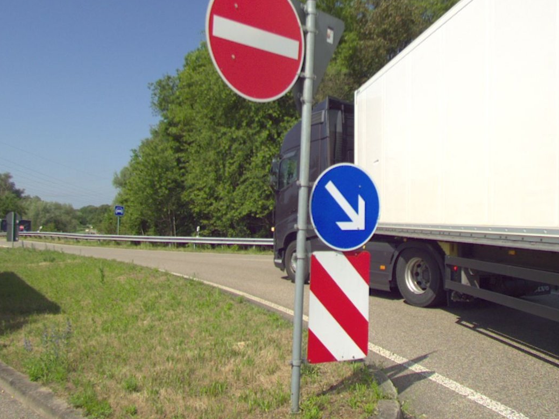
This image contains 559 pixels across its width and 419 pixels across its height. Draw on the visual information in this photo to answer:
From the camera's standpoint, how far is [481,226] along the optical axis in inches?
252

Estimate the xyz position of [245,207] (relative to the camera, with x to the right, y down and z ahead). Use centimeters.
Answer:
(-205, -15, 3260)

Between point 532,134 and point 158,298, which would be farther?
point 158,298

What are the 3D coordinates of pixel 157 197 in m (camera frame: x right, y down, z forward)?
(-8.89, -0.83, 39.35)

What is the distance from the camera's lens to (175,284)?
10590mm

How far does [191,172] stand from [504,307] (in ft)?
118

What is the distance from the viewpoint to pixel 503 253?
6.68 m

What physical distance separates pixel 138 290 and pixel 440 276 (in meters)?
5.47

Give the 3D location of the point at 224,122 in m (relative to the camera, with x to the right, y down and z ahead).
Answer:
(-3.92, -5.98, 37.95)

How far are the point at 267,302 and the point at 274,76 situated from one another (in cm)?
612

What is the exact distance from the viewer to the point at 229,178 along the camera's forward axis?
113 ft

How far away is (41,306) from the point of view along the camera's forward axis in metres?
8.37

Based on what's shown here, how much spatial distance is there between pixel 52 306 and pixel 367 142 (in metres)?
6.65

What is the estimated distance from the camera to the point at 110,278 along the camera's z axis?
496 inches

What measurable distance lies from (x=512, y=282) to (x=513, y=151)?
144cm

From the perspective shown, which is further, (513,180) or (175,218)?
(175,218)

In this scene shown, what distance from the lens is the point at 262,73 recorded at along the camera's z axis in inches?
138

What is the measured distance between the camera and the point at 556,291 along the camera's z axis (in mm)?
7862

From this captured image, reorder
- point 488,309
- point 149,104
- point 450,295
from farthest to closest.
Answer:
point 149,104
point 450,295
point 488,309

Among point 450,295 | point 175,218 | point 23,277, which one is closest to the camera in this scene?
point 450,295

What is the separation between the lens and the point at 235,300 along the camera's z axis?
337 inches

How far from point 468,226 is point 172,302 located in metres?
4.70

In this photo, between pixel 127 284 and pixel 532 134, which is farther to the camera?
pixel 127 284
